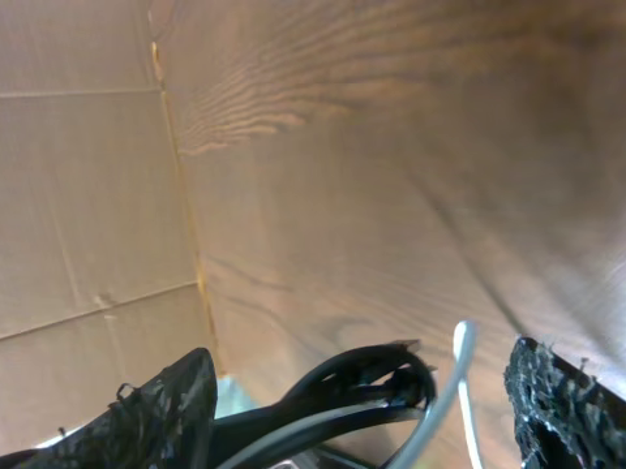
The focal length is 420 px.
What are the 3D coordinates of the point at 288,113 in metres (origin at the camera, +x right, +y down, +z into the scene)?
(-0.023, -0.119, 0.421)

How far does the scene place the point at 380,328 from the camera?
1.200 feet

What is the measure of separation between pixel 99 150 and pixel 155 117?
11.5 centimetres

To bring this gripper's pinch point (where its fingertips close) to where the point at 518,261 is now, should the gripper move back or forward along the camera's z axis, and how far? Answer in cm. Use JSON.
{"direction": "forward", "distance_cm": 13.5}

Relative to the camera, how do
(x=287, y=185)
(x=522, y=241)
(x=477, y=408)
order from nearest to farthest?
(x=522, y=241), (x=477, y=408), (x=287, y=185)

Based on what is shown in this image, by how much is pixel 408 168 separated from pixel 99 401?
79.5 centimetres

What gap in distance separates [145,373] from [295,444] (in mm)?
844

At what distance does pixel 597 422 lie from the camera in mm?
61

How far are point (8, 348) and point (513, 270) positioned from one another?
2.700 ft

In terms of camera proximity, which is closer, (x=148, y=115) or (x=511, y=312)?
(x=511, y=312)

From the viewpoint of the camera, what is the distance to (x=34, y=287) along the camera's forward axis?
2.482ft

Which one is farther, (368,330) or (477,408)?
(368,330)

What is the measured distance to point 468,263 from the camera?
0.262 meters

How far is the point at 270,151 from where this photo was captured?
0.476 meters

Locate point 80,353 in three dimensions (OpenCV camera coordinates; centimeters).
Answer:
(-41.8, 21.6, 80.2)

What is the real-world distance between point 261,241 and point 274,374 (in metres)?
0.215

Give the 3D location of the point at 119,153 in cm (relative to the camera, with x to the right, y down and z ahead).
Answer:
(-34.8, -14.8, 79.7)

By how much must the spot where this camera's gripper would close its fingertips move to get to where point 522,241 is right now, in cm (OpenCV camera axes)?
(10.7, -3.0, 13.0)

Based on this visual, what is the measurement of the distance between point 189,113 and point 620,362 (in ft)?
2.226

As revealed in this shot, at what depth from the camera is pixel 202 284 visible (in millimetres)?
895

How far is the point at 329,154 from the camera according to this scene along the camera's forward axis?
1.231 ft

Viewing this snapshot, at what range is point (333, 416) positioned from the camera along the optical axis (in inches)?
4.62

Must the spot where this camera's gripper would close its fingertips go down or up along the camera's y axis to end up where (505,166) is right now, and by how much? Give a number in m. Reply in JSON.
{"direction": "up", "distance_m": 0.072}

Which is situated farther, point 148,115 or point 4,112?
point 148,115

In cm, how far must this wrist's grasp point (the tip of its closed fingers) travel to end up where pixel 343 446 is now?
44.6

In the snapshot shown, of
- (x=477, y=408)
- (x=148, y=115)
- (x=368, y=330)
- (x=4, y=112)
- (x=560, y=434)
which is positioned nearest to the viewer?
(x=560, y=434)

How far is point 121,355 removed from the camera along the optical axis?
837 mm
